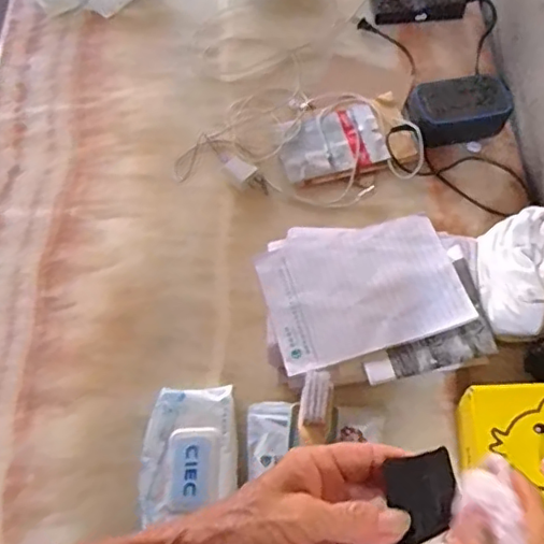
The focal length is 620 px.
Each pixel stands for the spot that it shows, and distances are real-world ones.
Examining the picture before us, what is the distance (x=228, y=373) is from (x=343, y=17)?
0.691m

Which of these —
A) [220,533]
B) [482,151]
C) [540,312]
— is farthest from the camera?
[482,151]

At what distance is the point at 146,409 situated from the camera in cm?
81.8

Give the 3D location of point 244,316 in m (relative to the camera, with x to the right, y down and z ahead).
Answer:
(-0.035, 0.061, 0.870)

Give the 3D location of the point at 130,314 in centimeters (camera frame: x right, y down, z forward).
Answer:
(-19.0, 5.8, 88.5)

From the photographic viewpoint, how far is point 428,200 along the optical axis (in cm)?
94.4

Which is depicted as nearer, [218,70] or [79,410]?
[79,410]

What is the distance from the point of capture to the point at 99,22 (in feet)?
3.846

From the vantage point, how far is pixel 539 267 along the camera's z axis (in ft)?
2.576

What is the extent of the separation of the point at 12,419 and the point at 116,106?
0.521m

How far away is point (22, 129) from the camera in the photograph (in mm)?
1059

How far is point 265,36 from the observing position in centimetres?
112.3

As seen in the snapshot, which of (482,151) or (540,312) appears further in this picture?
(482,151)

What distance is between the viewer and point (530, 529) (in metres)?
0.275

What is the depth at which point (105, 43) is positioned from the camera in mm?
1150

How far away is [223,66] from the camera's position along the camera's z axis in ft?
3.613

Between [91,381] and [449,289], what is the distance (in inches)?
19.23

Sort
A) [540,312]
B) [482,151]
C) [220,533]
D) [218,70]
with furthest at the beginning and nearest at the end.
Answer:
[218,70] > [482,151] > [540,312] > [220,533]

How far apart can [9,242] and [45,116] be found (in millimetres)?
236

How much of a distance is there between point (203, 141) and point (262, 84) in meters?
0.165

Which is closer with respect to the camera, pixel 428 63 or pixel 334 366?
pixel 334 366

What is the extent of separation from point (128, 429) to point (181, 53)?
2.163 ft

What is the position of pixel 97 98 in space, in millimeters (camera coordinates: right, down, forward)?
(-285, -290, 1081)
